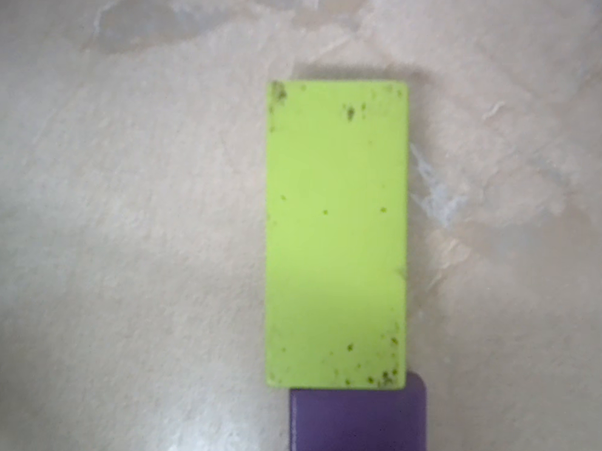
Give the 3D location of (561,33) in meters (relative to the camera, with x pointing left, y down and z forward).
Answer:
(-0.064, -0.044, 0.098)

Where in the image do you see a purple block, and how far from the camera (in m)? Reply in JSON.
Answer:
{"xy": [358, 440], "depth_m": 0.083}

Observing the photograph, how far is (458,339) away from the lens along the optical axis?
0.310 ft

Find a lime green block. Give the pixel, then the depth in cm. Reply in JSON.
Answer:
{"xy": [335, 233], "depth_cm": 8.6}

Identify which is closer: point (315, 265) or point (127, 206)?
point (315, 265)

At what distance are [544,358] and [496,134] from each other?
0.053 metres

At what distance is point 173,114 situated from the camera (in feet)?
0.365

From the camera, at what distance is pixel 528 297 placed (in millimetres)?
93

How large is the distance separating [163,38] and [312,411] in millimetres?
92

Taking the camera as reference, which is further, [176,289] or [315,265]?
[176,289]

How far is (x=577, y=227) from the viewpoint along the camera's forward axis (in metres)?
0.092

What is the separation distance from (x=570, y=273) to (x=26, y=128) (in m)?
0.139

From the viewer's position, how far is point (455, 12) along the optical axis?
0.335 feet

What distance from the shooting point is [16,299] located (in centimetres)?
11.3

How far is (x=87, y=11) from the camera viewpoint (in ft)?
0.384

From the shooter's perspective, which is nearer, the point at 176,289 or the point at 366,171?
the point at 366,171

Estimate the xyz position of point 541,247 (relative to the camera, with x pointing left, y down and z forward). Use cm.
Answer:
(-5.9, 0.5, 9.3)

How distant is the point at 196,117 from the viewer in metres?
0.110

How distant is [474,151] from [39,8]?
0.113 m
